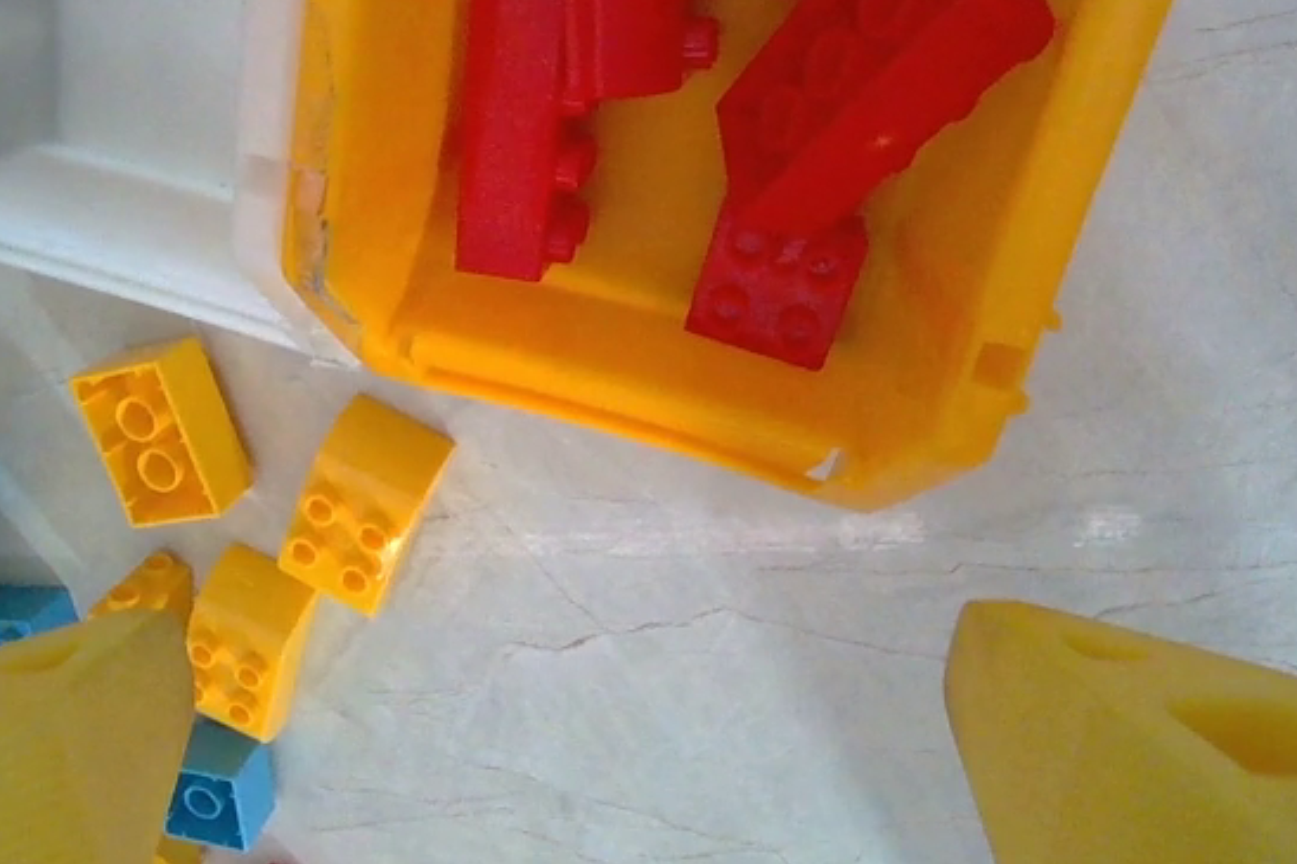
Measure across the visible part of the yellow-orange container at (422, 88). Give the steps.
Real span ~ 13.1 cm
Opposite edges: (247, 120), (1123, 120)
Span in the image = 1123 - 247 = 876 px
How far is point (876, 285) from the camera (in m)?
0.201
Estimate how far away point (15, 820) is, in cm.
6.5
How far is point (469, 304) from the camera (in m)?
0.208
